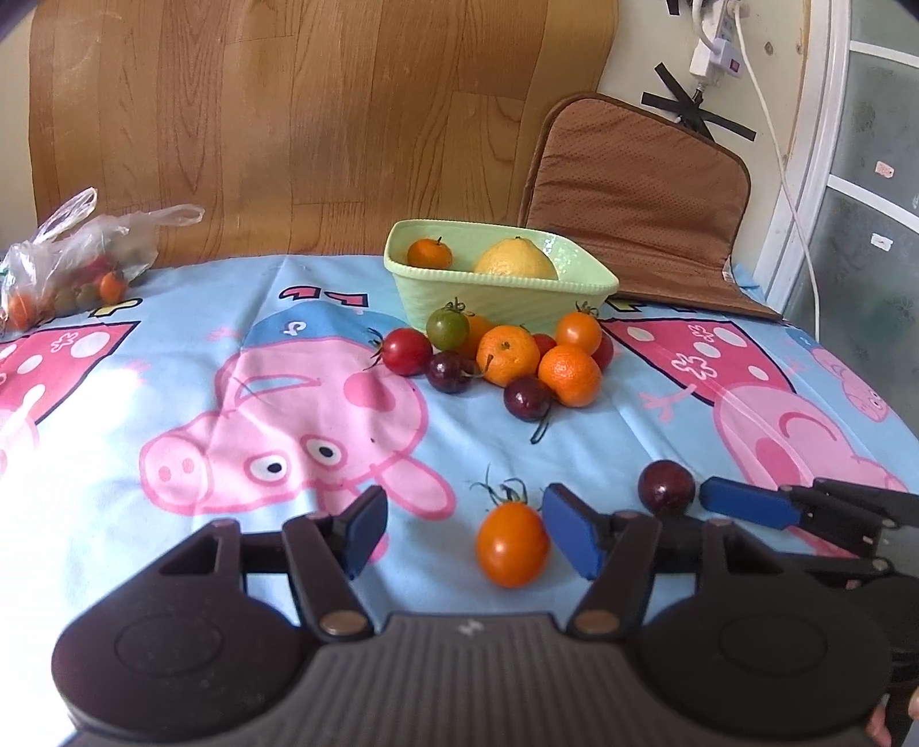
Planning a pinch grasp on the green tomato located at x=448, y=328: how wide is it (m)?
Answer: Roughly 0.025 meters.
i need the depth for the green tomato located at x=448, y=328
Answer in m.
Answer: 0.245 meters or so.
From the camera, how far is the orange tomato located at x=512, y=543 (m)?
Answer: Maybe 0.145 meters.
